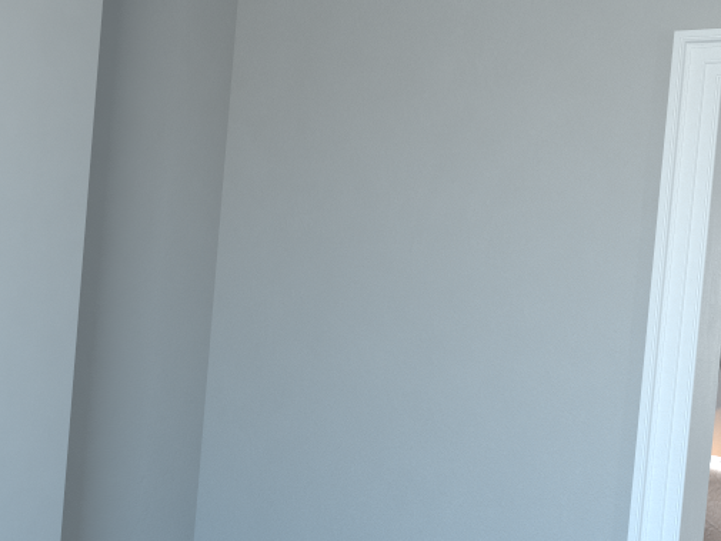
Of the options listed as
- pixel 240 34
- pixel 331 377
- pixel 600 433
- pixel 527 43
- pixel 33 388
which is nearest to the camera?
pixel 33 388

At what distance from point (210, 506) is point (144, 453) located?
35 centimetres

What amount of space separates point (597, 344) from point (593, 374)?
85mm

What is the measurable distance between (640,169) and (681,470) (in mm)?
833

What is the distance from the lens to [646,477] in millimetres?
3411

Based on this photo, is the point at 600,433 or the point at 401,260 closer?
the point at 600,433

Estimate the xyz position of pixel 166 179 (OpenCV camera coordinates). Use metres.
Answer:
(-0.62, -0.29, 4.06)

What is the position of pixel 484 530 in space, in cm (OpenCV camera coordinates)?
(37, 76, 368)

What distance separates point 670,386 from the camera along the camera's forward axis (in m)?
3.41

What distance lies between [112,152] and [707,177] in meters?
1.73

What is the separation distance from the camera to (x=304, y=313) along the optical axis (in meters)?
4.08

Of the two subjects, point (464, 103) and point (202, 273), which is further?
point (202, 273)

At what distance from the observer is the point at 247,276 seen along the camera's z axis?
4.21 metres

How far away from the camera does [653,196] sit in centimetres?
351

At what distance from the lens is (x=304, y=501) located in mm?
4022

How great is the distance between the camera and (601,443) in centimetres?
352

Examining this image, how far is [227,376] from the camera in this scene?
4.23 metres

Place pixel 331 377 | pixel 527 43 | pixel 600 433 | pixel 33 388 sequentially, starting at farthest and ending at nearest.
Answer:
1. pixel 331 377
2. pixel 527 43
3. pixel 600 433
4. pixel 33 388

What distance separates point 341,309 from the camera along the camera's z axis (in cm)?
401

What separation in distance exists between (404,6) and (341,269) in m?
0.83

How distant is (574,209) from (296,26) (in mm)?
1173

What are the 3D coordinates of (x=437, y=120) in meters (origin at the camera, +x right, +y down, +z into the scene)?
(0.23, -0.45, 3.88)

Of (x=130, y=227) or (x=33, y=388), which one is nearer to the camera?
(x=33, y=388)
